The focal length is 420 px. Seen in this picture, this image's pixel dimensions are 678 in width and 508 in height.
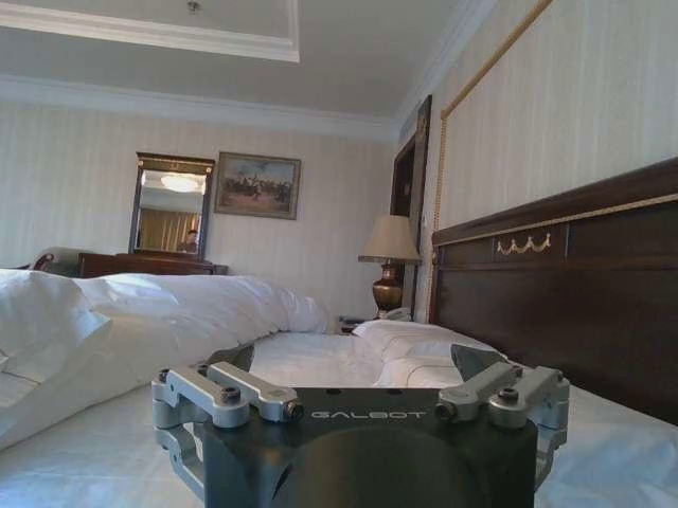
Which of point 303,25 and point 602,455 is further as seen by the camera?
point 303,25

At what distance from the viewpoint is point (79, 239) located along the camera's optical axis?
374.8cm

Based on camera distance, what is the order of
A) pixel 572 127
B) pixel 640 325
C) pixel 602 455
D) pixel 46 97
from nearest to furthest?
pixel 602 455, pixel 640 325, pixel 572 127, pixel 46 97

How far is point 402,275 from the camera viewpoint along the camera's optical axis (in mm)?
2854

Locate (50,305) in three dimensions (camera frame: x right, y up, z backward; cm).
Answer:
(-48.3, -8.2, -70.1)

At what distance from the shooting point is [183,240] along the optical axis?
3797 mm

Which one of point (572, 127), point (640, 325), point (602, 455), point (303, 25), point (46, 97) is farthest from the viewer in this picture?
point (46, 97)

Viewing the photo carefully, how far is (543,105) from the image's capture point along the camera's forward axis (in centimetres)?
137.6

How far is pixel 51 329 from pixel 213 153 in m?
3.42

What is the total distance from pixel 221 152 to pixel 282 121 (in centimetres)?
63.8

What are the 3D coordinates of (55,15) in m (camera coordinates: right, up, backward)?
(-1.933, 1.684, -2.859)

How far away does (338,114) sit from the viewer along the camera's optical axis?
12.820 feet

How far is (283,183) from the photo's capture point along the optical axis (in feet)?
12.72

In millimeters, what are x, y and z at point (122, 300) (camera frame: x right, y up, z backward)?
(-559, -113, -1091)

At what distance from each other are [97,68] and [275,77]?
1471 millimetres

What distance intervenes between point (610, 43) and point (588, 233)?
505mm

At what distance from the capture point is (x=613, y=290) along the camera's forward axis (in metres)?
0.94

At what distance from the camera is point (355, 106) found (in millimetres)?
3705

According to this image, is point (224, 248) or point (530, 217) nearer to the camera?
point (530, 217)

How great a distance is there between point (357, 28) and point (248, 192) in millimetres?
1797

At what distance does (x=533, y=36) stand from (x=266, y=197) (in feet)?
8.99

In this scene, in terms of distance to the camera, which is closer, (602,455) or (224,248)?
(602,455)

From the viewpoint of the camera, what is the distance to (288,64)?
308.0 centimetres
